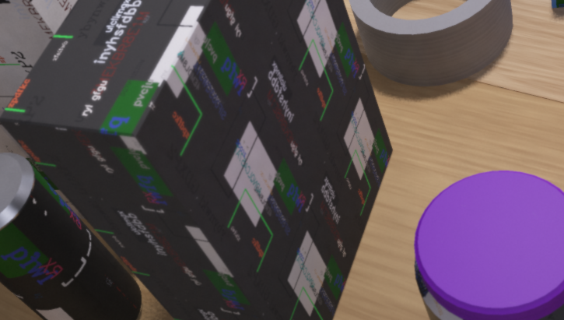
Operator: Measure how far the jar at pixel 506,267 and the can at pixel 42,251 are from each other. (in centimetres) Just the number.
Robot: 22.7
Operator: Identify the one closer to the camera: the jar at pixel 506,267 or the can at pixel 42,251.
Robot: jar
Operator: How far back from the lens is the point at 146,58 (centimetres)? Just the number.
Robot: 30.1
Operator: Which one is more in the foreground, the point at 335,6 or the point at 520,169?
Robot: point at 335,6
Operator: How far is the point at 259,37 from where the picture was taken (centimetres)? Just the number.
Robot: 34.8
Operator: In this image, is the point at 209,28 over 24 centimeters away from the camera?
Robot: Yes
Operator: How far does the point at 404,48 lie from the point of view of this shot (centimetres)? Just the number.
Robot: 51.7
